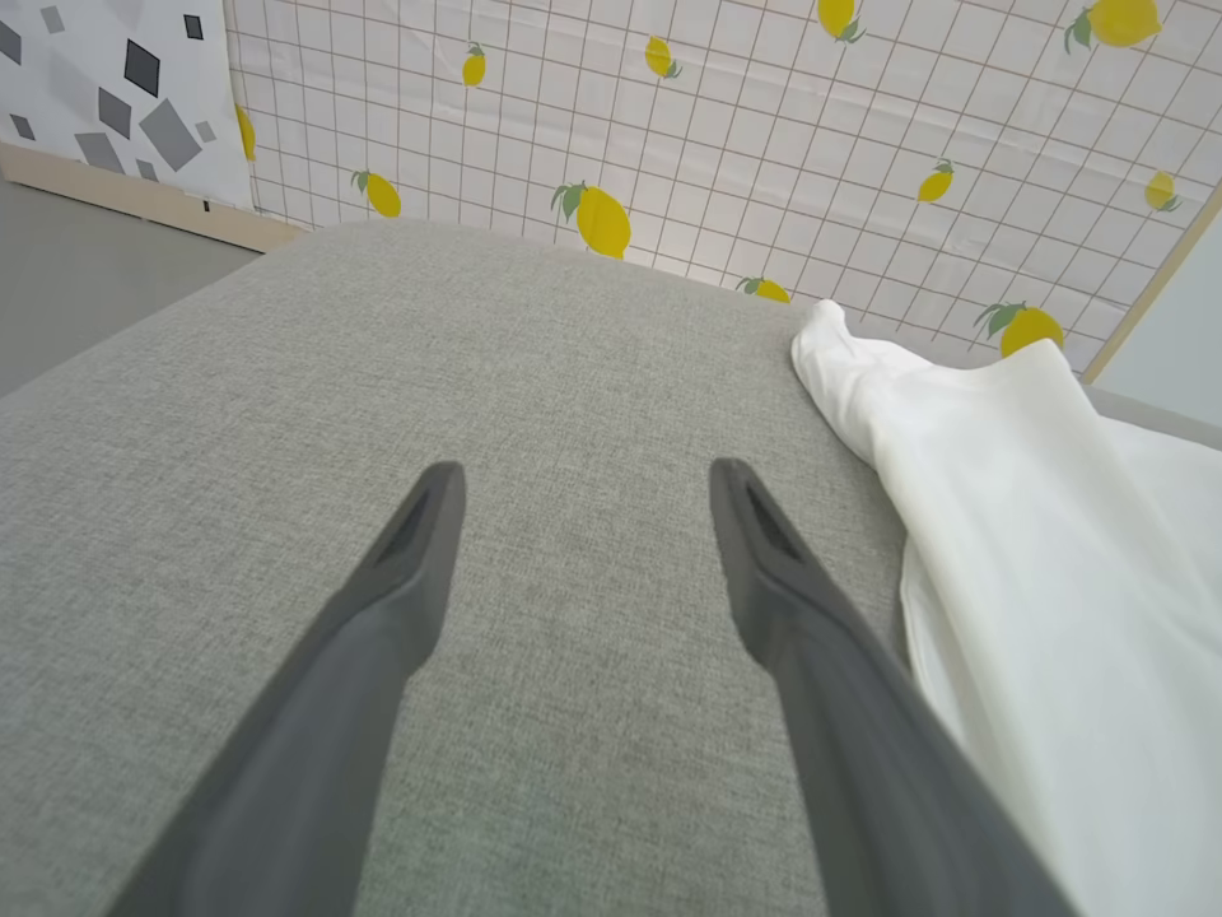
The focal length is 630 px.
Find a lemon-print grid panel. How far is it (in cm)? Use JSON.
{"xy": [768, 116], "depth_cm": 75.4}
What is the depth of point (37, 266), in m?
1.011
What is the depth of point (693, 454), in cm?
24.7
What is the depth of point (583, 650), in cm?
17.5
